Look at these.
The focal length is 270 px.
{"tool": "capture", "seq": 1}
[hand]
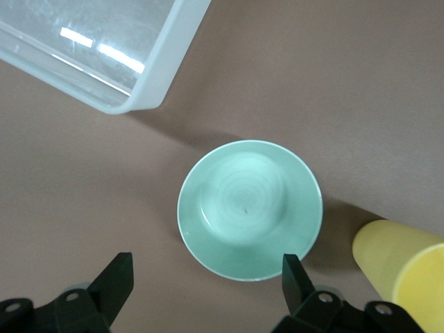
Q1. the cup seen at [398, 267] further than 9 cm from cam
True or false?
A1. True.

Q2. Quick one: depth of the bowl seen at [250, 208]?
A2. 26.5 cm.

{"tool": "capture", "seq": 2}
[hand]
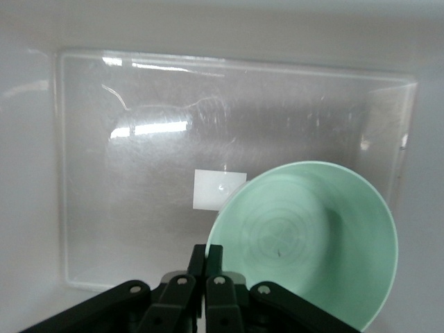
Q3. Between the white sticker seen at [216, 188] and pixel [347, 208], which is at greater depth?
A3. The white sticker seen at [216, 188].

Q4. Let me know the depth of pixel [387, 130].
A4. 22.2 cm.

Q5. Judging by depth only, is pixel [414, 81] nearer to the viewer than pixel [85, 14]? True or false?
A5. False.

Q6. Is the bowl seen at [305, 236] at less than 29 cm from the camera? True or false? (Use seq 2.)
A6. True.

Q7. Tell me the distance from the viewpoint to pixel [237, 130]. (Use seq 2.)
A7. 22.5 cm.

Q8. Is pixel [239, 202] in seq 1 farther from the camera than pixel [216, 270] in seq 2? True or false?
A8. True.

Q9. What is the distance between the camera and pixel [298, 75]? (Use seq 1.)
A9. 24.7 cm.

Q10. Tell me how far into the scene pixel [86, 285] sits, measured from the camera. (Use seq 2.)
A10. 25.2 cm.

